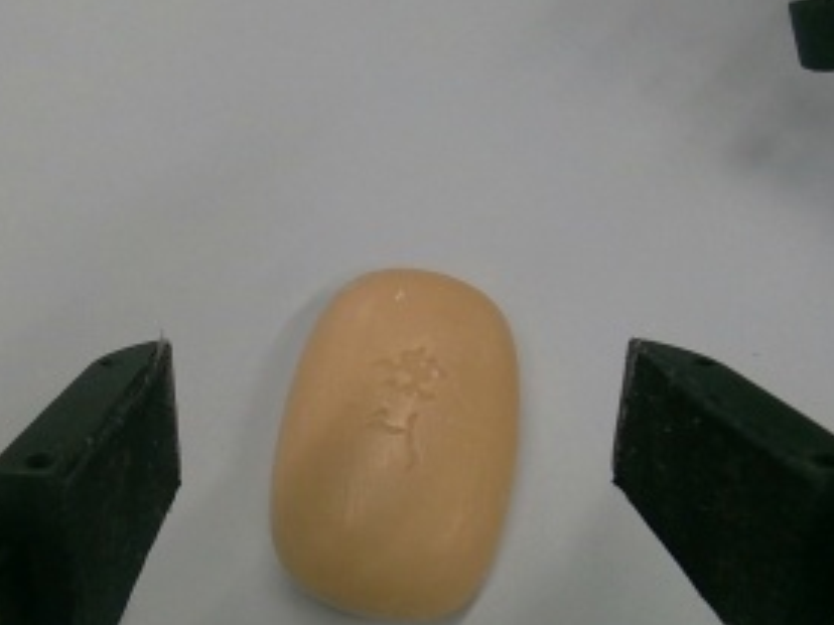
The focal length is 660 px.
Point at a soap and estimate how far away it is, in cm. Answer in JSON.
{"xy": [394, 469], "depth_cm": 14.9}
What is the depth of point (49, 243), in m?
0.208
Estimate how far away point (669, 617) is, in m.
0.158
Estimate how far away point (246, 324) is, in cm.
19.5
